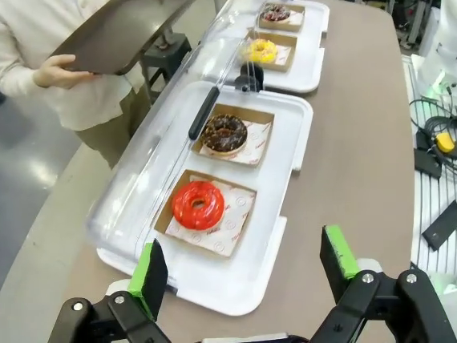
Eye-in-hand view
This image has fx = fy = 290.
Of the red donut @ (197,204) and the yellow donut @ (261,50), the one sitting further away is the yellow donut.
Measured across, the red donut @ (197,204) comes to 88 millimeters.
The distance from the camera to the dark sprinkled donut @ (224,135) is 569 millimeters.
